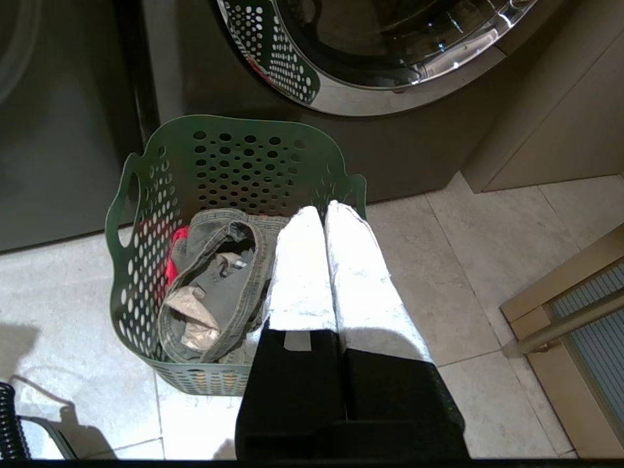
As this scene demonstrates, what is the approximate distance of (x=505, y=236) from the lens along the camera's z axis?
1.04 meters

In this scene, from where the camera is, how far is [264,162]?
72.3 cm

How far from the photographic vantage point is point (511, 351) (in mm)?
895

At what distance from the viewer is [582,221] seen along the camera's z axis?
1.11 m

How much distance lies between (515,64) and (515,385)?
605 millimetres

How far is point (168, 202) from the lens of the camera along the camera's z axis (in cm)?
69.6

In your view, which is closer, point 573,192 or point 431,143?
point 431,143

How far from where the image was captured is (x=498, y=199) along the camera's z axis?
1.09 meters

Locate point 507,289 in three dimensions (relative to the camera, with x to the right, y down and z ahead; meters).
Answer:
(0.433, 0.124, 0.969)

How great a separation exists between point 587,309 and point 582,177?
23.59 inches

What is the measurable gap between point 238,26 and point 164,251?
369 mm

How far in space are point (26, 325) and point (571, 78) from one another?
42.34 inches

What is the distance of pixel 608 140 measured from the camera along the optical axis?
1.04 meters

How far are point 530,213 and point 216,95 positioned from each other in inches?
33.39

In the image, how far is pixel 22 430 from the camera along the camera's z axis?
0.42 meters

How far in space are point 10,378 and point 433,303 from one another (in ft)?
2.61

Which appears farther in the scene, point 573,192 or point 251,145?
point 573,192

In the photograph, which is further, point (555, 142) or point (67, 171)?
point (555, 142)

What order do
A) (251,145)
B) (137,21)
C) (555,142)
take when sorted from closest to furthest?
(137,21) < (251,145) < (555,142)

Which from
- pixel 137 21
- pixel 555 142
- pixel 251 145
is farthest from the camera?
pixel 555 142

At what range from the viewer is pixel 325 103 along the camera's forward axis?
665 millimetres

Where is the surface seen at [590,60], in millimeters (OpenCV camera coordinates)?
(491, -308, 775)

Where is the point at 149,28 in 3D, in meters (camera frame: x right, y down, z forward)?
(-0.205, -0.258, 0.520)
